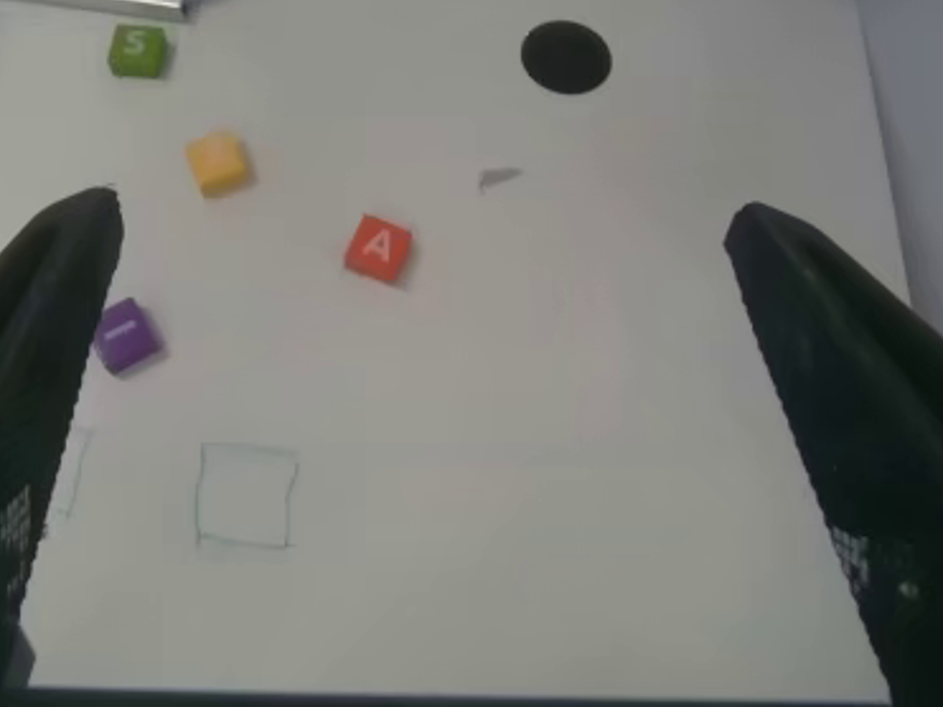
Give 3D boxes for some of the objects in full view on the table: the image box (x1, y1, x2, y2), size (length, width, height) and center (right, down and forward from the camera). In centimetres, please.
- yellow cube: [186, 130, 249, 198]; [3.4, 3.3, 1.7]; [-14.7, -10.9, 46.5] cm
- green letter cube: [109, 25, 168, 79]; [3.2, 2.8, 1.7]; [-20.5, -18.5, 48.1] cm

